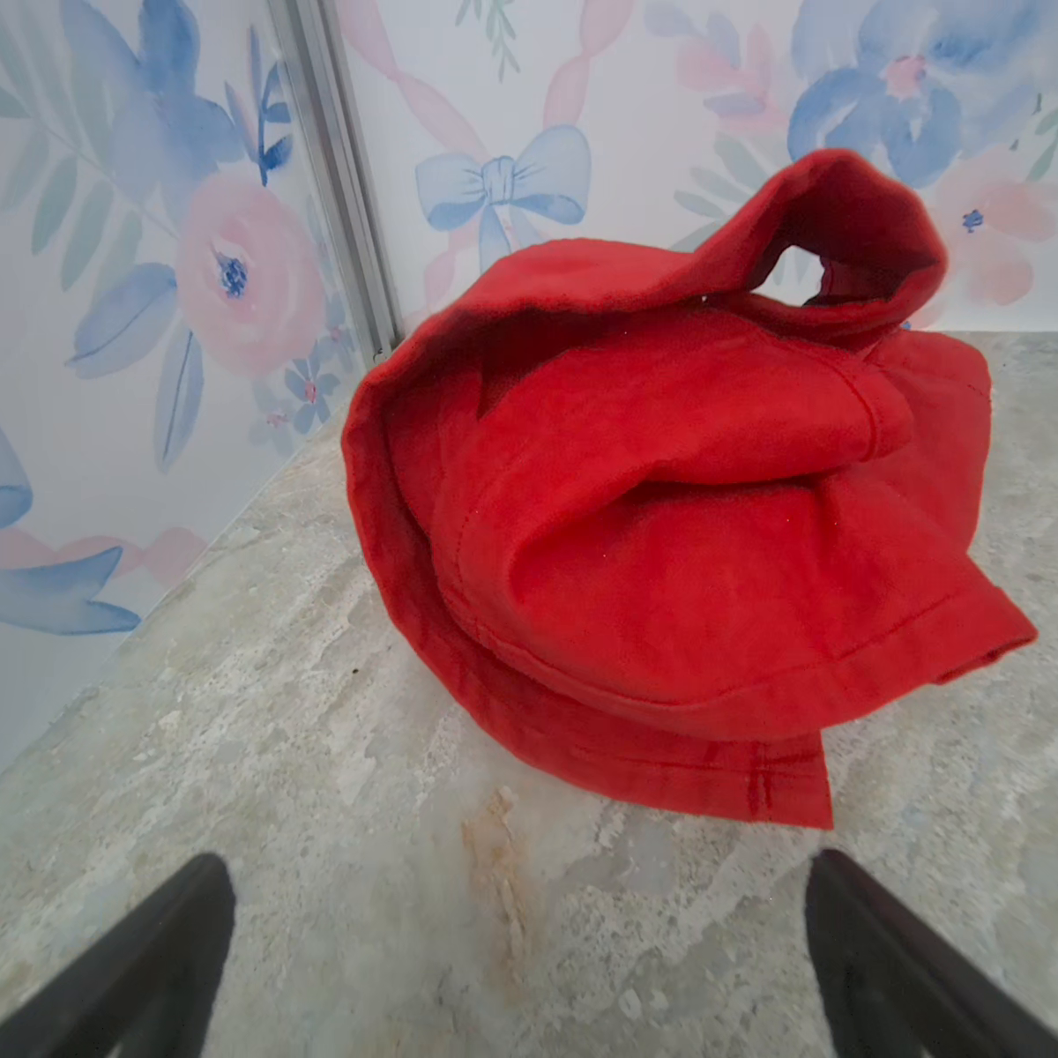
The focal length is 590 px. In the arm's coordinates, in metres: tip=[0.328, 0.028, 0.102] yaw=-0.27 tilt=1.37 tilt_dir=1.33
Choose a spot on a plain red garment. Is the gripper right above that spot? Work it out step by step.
Plain red garment: at (694, 479)
Spot straight below the gripper: (555, 1055)
Error right in the image ≈ 0.048 m
Error up in the image ≈ 0.089 m
Image right, in the arm's axes = (cos(yaw), sin(yaw)) = (cos(-0.27), sin(-0.27)) = (0.964, -0.267)
Image up, in the arm's axes = (-sin(yaw), cos(yaw)) = (0.267, 0.964)
Move = error right · image right + error up · image up = 0.048 · (0.964, -0.267) + 0.089 · (0.267, 0.964) = (0.070, 0.073) m
Goal = tip + move = (0.328, 0.028) + (0.070, 0.073) = (0.398, 0.101) m
Distance to move = √(0.070² + 0.073²) = 0.101 m
Lined up (within 0.02 m)? 0.101 ≥ 0.02, so no
